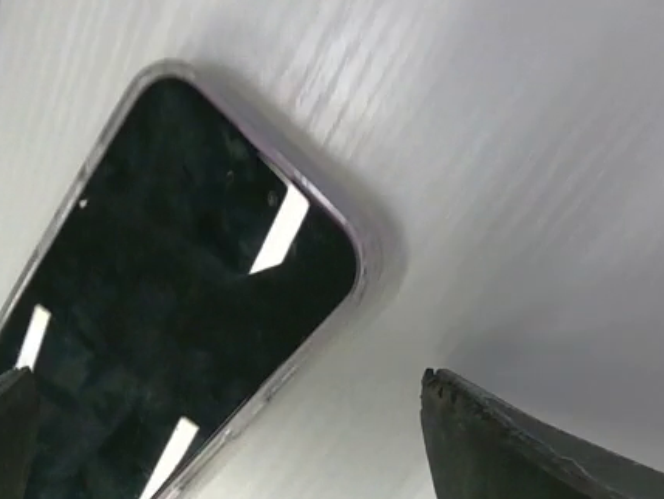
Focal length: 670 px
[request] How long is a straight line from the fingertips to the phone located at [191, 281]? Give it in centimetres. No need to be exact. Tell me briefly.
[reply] Close to 3 cm.
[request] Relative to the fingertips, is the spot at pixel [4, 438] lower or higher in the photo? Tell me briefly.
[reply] The spot at pixel [4, 438] is lower in the photo.
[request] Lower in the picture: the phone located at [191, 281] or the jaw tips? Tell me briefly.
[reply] In the picture, the jaw tips appear lower than the phone located at [191, 281].
